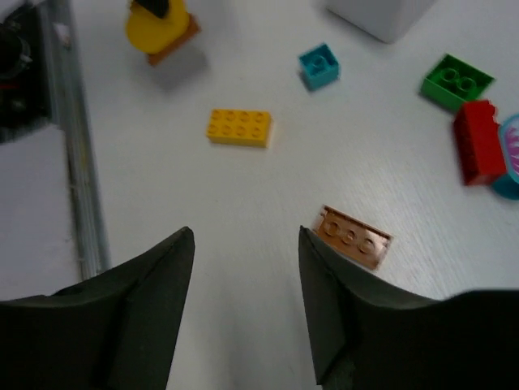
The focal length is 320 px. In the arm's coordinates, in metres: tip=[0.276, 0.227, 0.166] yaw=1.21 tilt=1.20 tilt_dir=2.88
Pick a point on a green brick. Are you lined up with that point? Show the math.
Green brick: at (455, 83)
Going straight down, the gripper lands at: (291, 266)
Error right in the picture ≈ 0.153 m
Error up in the picture ≈ 0.154 m
Picture right, in the arm's axes = (cos(yaw), sin(yaw)) = (cos(1.21), sin(1.21)) = (0.353, 0.936)
Picture up, in the arm's axes = (-sin(yaw), cos(yaw)) = (-0.936, 0.353)
Move = error right × picture right + error up × picture up = 0.153 × (0.353, 0.936) + 0.154 × (-0.936, 0.353) = (-0.090, 0.198) m
Goal = tip + move = (0.276, 0.227) + (-0.090, 0.198) = (0.186, 0.425) m
Distance to move = √((-0.090)² + 0.198²) = 0.217 m
Lined up (within 0.02 m)? 0.217 ≥ 0.02, so no
